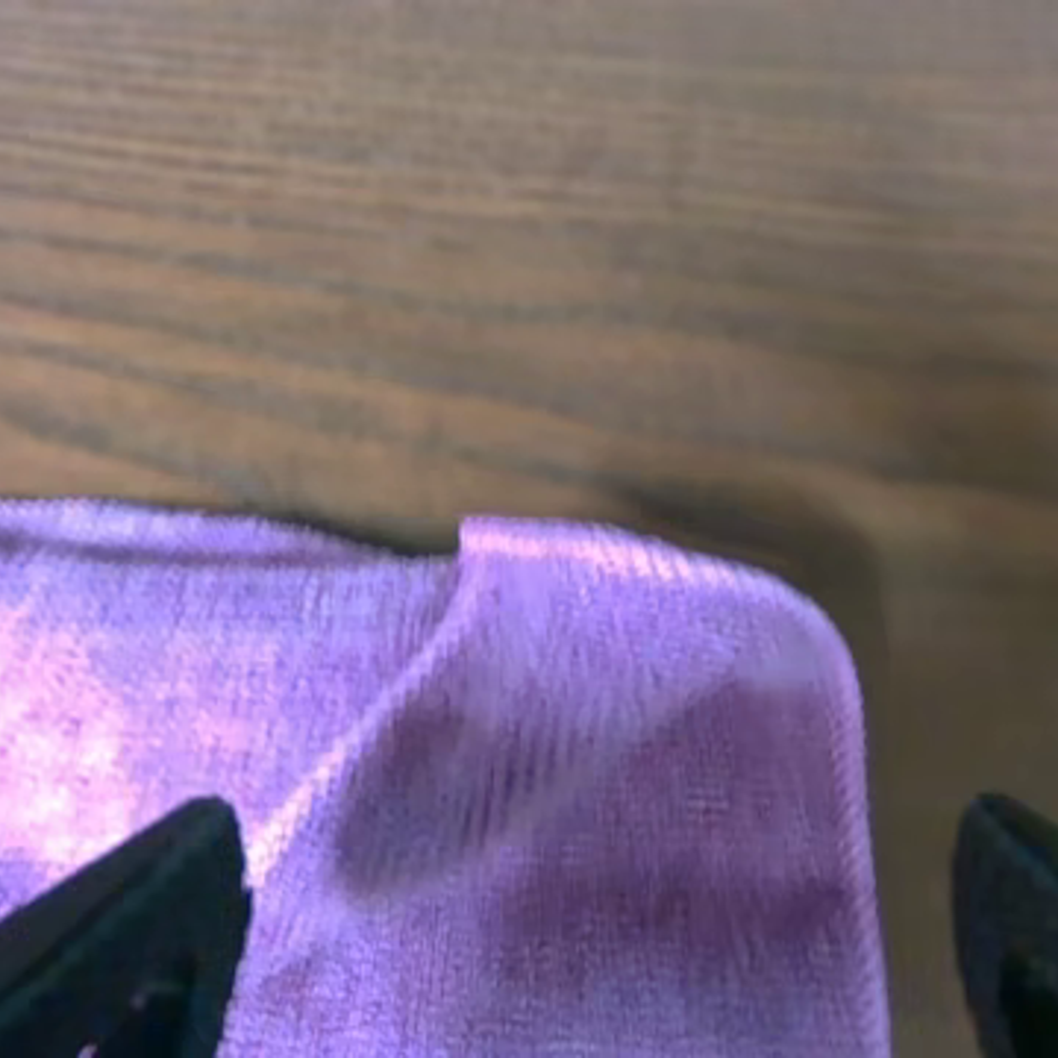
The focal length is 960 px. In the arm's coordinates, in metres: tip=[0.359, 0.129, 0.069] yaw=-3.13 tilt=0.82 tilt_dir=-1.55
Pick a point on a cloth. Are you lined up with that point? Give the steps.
Cloth: at (518, 733)
Going straight down, the gripper lands at: (588, 893)
Gap right in the image ≈ -0.012 m
Gap up in the image ≈ 0.024 m
Image right, in the arm's axes = (cos(yaw), sin(yaw)) = (cos(-3.13), sin(-3.13)) = (-1.000, -0.012)
Image up, in the arm's axes = (-sin(yaw), cos(yaw)) = (0.012, -1.000)
Move = gap right · image right + gap up · image up = -0.012 · (-1.000, -0.012) + 0.024 · (0.012, -1.000) = (0.012, -0.024) m
Goal = tip + move = (0.359, 0.129) + (0.012, -0.024) = (0.371, 0.105) m
Distance to move = √(0.012² + (-0.024)²) = 0.027 m
Lined up (within 0.02 m)? 0.027 ≥ 0.02, so no
